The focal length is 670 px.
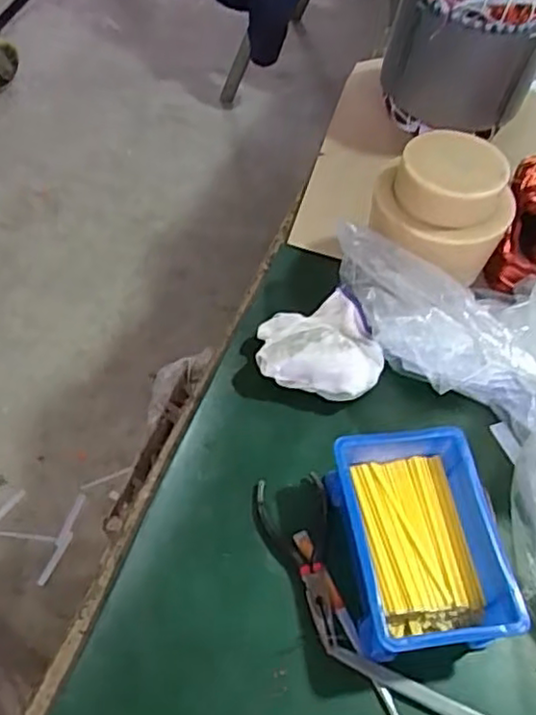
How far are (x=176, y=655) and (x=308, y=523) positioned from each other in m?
0.133

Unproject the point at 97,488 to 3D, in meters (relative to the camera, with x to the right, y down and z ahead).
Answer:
(-0.351, 0.270, 1.345)

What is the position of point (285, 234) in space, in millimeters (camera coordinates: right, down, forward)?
(17, -126, 695)

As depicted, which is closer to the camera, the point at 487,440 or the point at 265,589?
the point at 265,589

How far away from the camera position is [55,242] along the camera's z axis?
5.750 ft

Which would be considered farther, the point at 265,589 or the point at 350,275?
the point at 350,275

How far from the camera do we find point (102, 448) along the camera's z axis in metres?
1.470

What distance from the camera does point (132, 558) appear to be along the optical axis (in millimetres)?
465

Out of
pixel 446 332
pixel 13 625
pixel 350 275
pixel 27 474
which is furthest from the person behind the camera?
pixel 27 474

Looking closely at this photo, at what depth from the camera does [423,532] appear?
481mm

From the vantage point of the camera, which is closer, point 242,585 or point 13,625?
point 242,585

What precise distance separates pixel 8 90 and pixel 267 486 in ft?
7.364

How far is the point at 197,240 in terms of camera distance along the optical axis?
1822mm

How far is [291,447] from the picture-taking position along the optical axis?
0.532 m

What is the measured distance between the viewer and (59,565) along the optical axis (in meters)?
1.241

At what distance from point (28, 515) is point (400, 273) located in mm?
1027

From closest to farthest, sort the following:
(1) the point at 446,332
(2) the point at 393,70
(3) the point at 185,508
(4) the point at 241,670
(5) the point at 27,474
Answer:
(4) the point at 241,670, (3) the point at 185,508, (1) the point at 446,332, (2) the point at 393,70, (5) the point at 27,474

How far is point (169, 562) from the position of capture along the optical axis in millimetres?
466

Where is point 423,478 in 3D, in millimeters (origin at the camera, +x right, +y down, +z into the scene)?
(115, 90, 497)

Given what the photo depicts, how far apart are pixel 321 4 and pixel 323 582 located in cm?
261.5

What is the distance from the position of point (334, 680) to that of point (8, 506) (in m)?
1.055

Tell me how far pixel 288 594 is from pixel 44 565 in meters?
0.929

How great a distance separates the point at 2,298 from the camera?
1.711m
